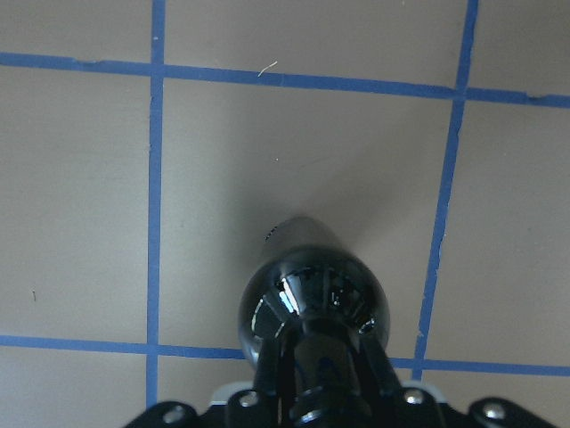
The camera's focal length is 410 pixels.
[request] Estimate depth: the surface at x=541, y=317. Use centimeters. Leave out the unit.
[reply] 37.0
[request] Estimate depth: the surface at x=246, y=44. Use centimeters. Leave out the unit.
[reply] 32.1
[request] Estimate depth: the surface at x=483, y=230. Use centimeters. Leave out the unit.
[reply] 35.3
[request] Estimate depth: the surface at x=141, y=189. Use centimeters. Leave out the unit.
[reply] 34.2
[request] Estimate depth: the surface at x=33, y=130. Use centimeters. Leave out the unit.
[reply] 33.1
